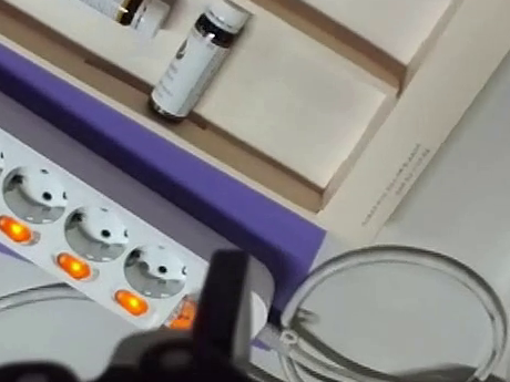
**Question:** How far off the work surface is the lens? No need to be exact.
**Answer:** 460 mm

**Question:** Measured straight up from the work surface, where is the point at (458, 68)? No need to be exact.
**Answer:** 29 mm

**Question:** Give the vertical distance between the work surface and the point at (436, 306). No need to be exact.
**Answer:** 0 mm

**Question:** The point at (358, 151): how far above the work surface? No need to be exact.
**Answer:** 22 mm

